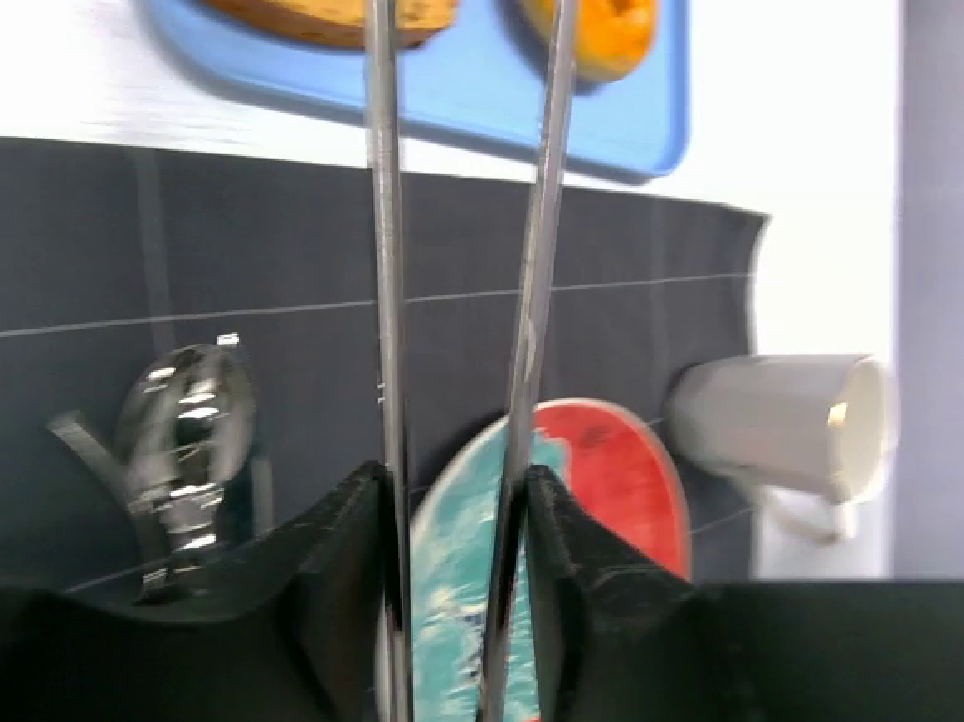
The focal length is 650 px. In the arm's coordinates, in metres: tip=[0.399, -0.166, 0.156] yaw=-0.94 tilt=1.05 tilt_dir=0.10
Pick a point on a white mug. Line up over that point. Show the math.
White mug: pixel (795, 422)
Where the gripper would land: (247, 439)
Offset right in the picture: about 0.266 m
Offset up in the picture: about -0.001 m
Picture right, in the arm's axes = (cos(yaw), sin(yaw)) = (cos(-0.94), sin(-0.94)) = (0.590, -0.808)
Picture up, in the arm's axes = (-sin(yaw), cos(yaw)) = (0.808, 0.590)
Move = offset right * picture right + offset up * picture up = 0.266 * (0.590, -0.808) + (-0.001) * (0.808, 0.590) = (0.156, -0.216) m
Goal = tip + move = (0.399, -0.166) + (0.156, -0.216) = (0.555, -0.382) m
Distance to move = sqrt(0.156^2 + (-0.216)^2) = 0.266 m
Already lined up (within 0.02 m)? 0.266 >= 0.02, so no
